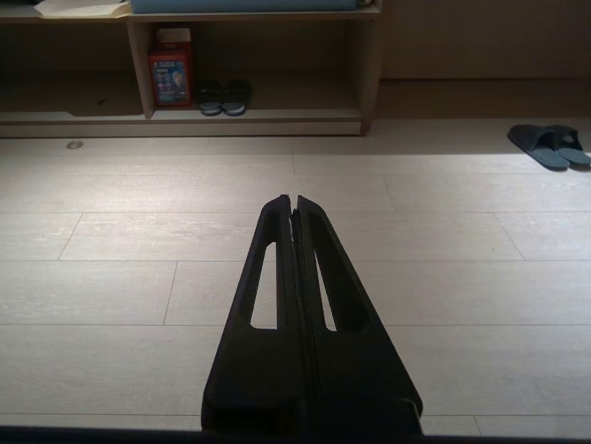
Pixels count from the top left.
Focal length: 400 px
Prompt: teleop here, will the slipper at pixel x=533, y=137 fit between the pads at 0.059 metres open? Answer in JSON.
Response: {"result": false}

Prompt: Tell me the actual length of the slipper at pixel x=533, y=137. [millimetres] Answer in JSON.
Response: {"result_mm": 230}

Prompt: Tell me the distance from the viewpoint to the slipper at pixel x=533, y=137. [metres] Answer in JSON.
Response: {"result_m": 1.403}

